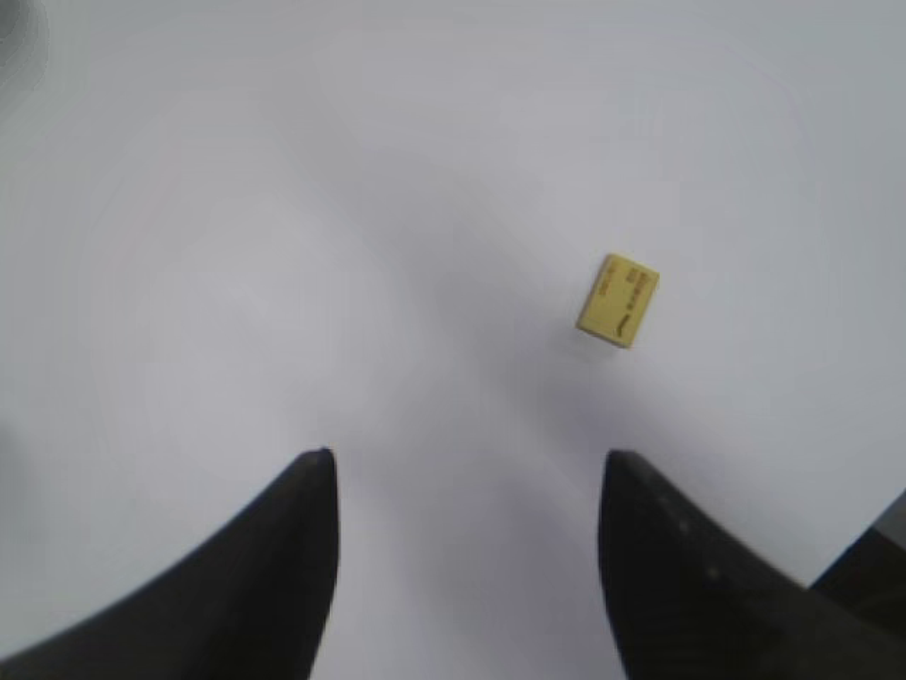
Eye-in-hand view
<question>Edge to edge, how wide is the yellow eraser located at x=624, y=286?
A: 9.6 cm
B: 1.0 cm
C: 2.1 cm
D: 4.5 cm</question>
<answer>C</answer>
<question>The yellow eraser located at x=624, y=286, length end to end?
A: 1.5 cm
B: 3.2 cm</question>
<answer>B</answer>
